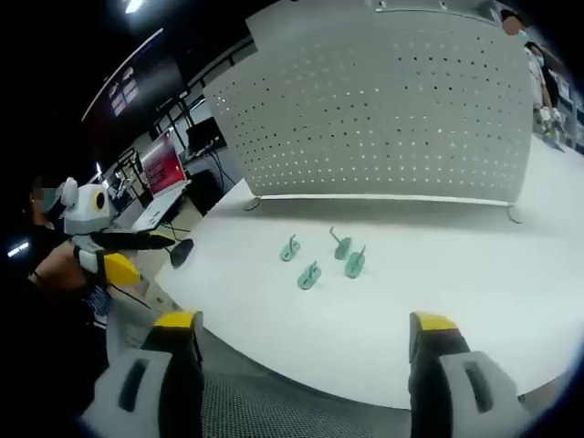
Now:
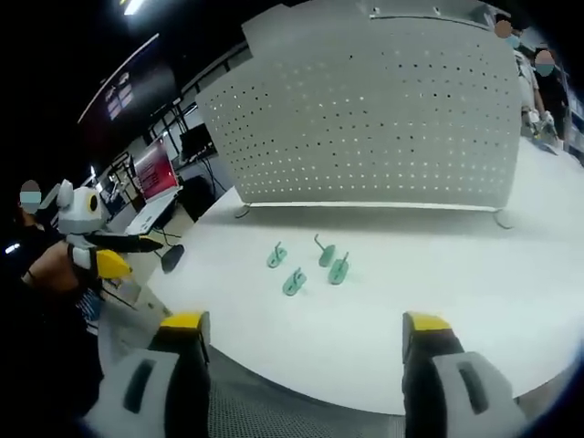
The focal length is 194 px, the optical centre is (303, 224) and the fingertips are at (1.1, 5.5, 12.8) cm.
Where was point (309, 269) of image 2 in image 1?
[324, 263]
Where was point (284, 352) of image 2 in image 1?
[297, 347]
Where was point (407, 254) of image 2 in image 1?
[421, 247]
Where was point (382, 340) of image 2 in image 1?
[393, 336]
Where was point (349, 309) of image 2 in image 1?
[365, 303]
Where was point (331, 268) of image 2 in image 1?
[348, 261]
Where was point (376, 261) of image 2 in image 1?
[391, 254]
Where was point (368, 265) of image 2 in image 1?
[382, 258]
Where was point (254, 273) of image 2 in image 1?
[266, 267]
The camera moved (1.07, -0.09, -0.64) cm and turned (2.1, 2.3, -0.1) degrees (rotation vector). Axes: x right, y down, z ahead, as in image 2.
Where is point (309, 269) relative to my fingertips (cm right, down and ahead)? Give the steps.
In image 1: (324, 263)
Lens distortion: small
With the camera's turn undone = (324, 263) rotated by (-2.1, -2.3, 0.1) degrees = (316, 270)
Parallax in x = 316 − 309 = 7 px, too small to triangulate
Estimated depth ≈ 32.9 cm
Right of the camera ≈ 1.1 cm
Down from the camera ≈ 7.9 cm
Offset = (right, down, depth) − fingertips = (1.1, 7.9, 32.9) − (1.1, 5.5, 12.8) = (0.0, 2.4, 20.1) cm
Is that point where the fingertips would close? no
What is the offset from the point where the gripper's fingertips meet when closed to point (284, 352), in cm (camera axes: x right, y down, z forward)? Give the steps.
In image 1: (297, 347)
Lens distortion: too large to triangulate
Estimated depth ≈ 22.3 cm
Right of the camera ≈ -2.6 cm
Down from the camera ≈ 17.7 cm
Offset = (right, down, depth) − fingertips = (-2.6, 17.7, 22.3) − (1.1, 5.5, 12.8) = (-3.7, 12.2, 9.5) cm
Is that point where the fingertips would close? no
